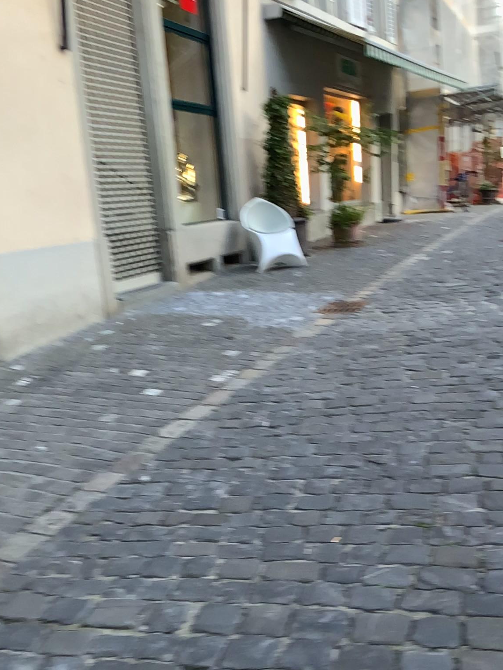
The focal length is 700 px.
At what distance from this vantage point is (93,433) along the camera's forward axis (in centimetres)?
365

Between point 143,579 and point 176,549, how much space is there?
0.63 ft

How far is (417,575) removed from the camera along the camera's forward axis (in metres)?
2.08

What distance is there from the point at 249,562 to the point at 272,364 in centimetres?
228

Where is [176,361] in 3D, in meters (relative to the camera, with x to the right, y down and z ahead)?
(-0.51, 0.18, 4.76)

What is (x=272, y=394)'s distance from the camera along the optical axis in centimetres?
393

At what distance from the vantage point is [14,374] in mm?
4723

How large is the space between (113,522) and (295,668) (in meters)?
1.15

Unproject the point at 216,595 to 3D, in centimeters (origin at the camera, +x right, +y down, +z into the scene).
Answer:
(-11, 80, 214)

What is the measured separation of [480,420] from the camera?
3.13 m

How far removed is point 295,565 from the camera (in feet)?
7.33

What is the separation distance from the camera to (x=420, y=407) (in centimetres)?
338

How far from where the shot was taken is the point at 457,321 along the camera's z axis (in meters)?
4.93

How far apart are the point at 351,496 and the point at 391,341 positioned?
7.11ft

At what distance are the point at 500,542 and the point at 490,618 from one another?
0.38 meters

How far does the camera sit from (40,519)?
2819 millimetres

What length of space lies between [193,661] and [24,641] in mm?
558

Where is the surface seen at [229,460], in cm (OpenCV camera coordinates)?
(-10, 56, 315)
